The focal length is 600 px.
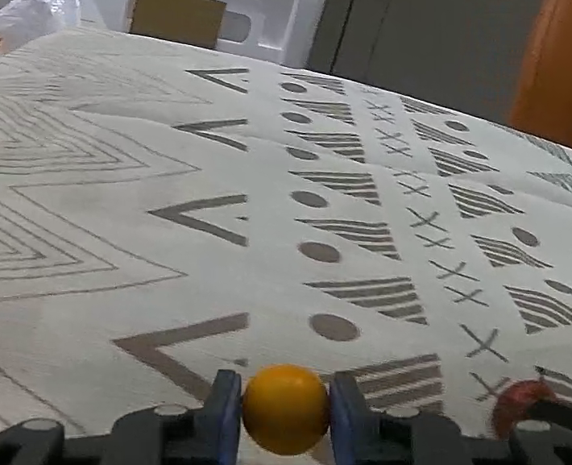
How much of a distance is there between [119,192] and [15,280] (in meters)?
0.076

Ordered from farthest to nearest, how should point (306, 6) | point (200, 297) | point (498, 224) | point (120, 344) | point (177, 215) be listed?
point (306, 6) → point (498, 224) → point (177, 215) → point (200, 297) → point (120, 344)

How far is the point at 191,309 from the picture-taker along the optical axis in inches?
8.30

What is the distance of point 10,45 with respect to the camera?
4.549ft

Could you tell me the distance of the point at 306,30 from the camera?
63.59 inches

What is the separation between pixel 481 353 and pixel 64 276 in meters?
0.163

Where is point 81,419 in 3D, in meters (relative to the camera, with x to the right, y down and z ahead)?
(-0.060, 0.055, 0.164)

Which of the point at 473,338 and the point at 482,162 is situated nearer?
the point at 473,338

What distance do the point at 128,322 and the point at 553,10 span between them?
2.114ft

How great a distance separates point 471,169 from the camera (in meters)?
0.373

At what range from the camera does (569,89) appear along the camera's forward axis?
64.5 cm

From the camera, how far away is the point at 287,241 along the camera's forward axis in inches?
10.28

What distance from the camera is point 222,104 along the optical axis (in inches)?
14.51

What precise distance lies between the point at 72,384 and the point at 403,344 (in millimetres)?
120

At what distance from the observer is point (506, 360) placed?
0.750 feet

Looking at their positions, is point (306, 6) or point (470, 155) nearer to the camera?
point (470, 155)

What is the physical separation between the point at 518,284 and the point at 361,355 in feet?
0.346

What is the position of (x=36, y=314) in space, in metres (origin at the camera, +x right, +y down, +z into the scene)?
(-0.085, 0.028, 0.191)

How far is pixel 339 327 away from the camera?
0.722 ft

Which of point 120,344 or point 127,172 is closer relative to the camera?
point 120,344

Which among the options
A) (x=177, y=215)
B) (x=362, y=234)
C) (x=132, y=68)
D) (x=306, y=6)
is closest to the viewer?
(x=177, y=215)

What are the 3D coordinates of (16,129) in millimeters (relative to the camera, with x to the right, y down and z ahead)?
(-141, -54, 289)

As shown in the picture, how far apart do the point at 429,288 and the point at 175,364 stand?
120 mm
